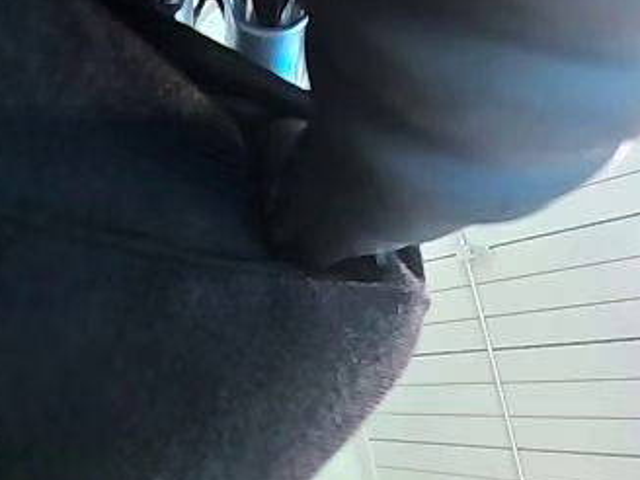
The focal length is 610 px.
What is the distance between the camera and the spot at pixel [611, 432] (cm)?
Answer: 185.1 cm
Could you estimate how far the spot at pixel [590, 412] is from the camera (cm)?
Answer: 189.3 cm
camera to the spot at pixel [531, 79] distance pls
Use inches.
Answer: 3.0 in
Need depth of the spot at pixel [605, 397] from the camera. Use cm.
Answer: 186.1 cm
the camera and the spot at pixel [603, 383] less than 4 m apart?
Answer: yes
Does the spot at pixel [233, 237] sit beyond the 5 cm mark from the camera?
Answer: yes
